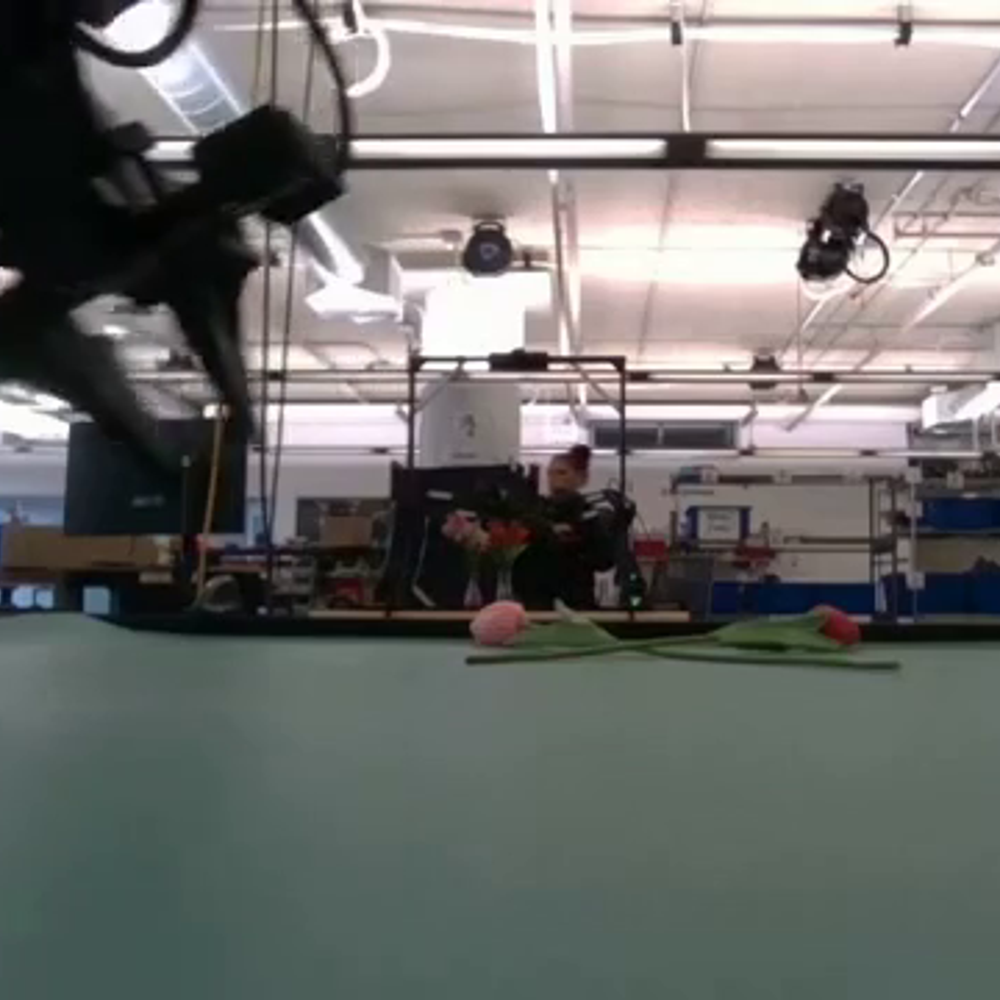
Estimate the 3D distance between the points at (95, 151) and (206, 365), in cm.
8.4
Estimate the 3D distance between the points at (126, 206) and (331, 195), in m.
0.076
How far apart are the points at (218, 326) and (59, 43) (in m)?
0.119
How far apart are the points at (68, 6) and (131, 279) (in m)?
0.111
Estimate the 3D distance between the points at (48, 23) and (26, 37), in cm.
1.8
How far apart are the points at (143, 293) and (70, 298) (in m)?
0.074
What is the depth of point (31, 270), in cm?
33.3
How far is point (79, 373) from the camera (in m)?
0.332
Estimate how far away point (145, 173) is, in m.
0.360
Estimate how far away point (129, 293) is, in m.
0.409
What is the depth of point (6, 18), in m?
0.314
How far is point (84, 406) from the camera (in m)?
0.335
